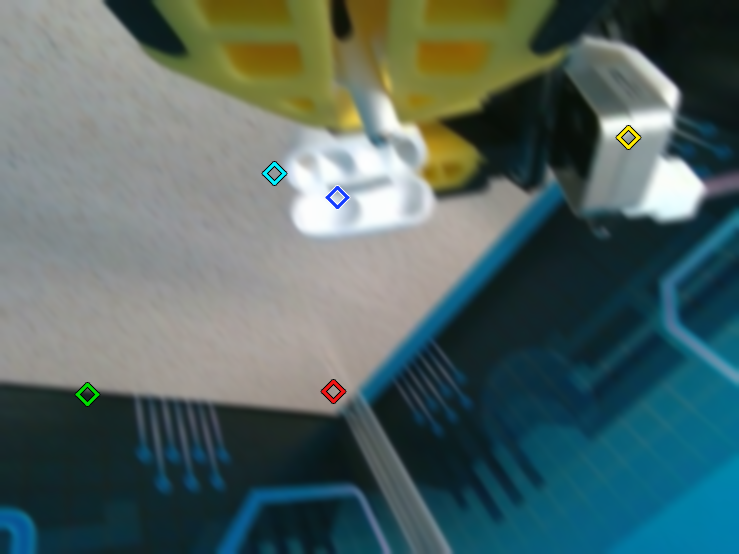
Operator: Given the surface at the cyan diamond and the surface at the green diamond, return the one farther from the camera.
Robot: the surface at the green diamond
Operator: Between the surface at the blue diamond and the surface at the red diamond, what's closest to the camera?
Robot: the surface at the blue diamond
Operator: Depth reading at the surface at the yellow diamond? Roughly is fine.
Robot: about 0.14 metres
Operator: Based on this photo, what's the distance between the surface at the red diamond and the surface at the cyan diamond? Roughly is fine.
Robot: about 0.46 metres
